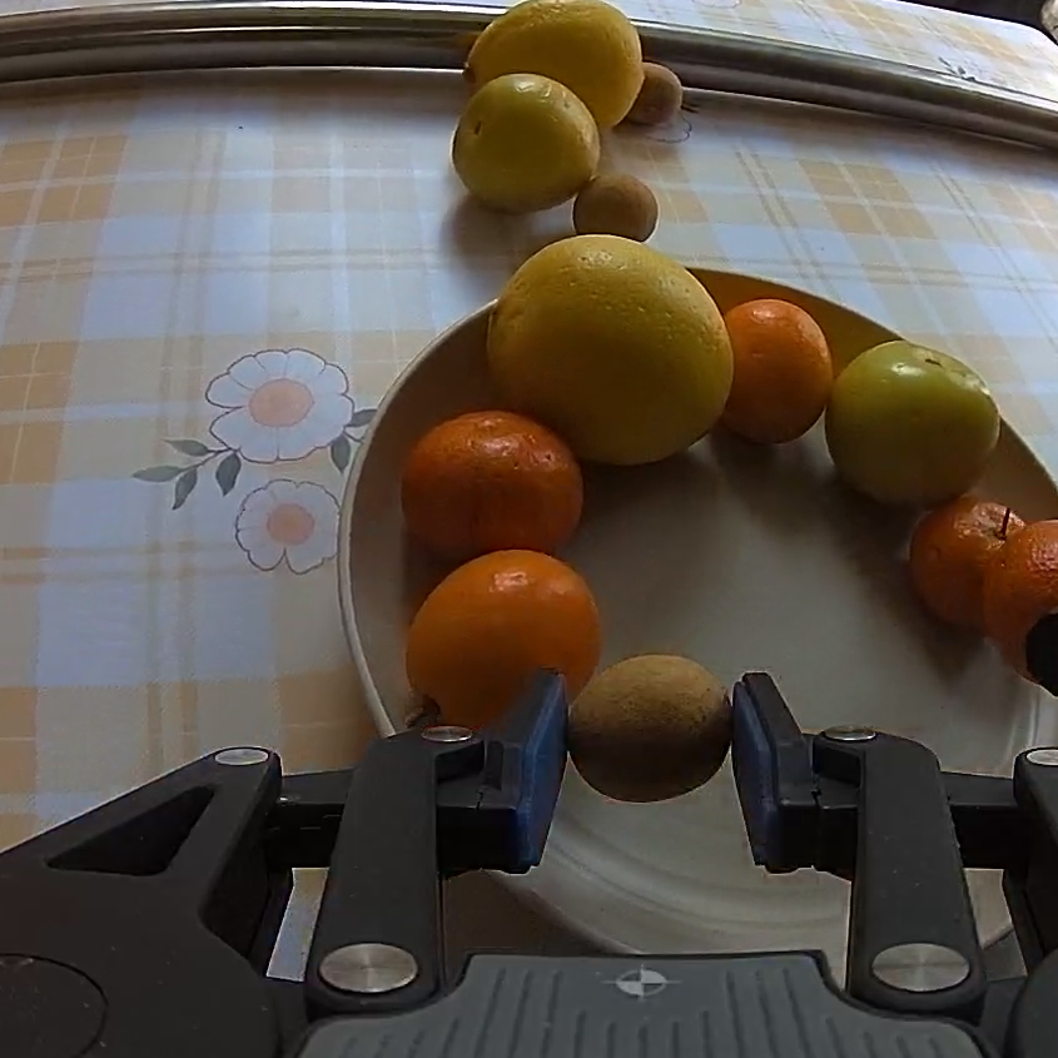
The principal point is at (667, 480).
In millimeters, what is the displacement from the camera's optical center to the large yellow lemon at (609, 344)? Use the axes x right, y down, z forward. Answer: (-8, -28, 207)
